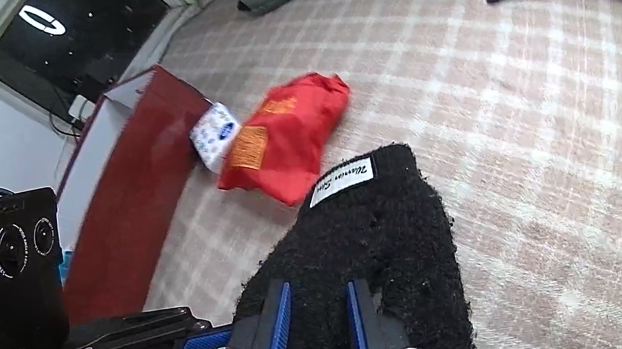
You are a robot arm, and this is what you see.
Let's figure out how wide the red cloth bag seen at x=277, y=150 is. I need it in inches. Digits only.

2.6

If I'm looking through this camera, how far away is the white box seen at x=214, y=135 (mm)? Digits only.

349

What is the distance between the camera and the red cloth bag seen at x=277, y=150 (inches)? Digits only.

10.7

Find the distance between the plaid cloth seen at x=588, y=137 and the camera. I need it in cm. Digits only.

18.1

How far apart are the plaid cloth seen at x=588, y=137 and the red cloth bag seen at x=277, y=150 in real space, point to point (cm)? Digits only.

23.3

